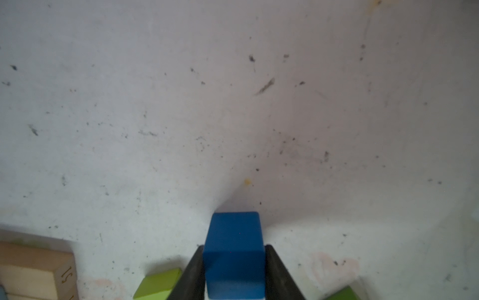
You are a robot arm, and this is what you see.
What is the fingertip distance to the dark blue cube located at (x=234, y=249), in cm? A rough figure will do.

2

